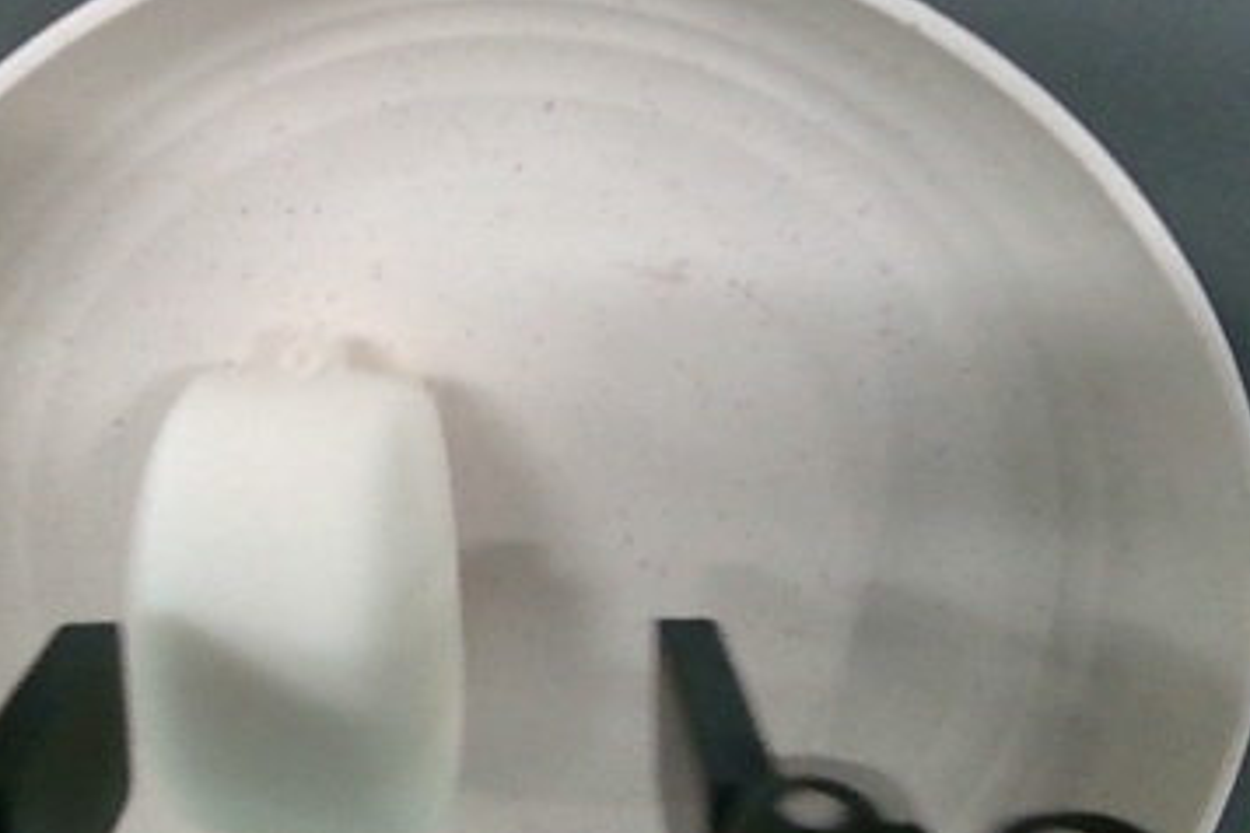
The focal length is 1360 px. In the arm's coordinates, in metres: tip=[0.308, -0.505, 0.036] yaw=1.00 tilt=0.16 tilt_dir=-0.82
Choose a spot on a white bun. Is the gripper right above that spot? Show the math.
White bun: at (299, 600)
Spot straight below the gripper: (391, 741)
Error right in the picture ~ -0.009 m
Error up in the picture ~ 0.024 m
Picture right, in the arm's axes = (cos(yaw), sin(yaw)) = (cos(1.00), sin(1.00)) = (0.540, 0.841)
Picture up, in the arm's axes = (-sin(yaw), cos(yaw)) = (-0.841, 0.540)
Move = error right * picture right + error up * picture up = -0.009 * (0.540, 0.841) + 0.024 * (-0.841, 0.540) = (-0.025, 0.005) m
Target = tip + move = (0.308, -0.505) + (-0.025, 0.005) = (0.283, -0.500) m
Distance to move = sqrt((-0.025)**2 + 0.005**2) = 0.025 m
Lined up (within 0.02 m)? 0.025 >= 0.02, so no
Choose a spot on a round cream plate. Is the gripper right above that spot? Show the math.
Round cream plate: at (817, 285)
Spot straight below the gripper: (391, 741)
Error right in the picture ~ 0.057 m
Error up in the picture ~ 0.047 m
Picture right, in the arm's axes = (cos(yaw), sin(yaw)) = (cos(1.00), sin(1.00)) = (0.540, 0.841)
Picture up, in the arm's axes = (-sin(yaw), cos(yaw)) = (-0.841, 0.540)
Move = error right * picture right + error up * picture up = 0.057 * (0.540, 0.841) + 0.047 * (-0.841, 0.540) = (-0.009, 0.073) m
Target = tip + move = (0.308, -0.505) + (-0.009, 0.073) = (0.299, -0.432) m
Distance to move = sqrt((-0.009)**2 + 0.073**2) = 0.074 m
Lined up (within 0.02 m)? 0.074 >= 0.02, so no
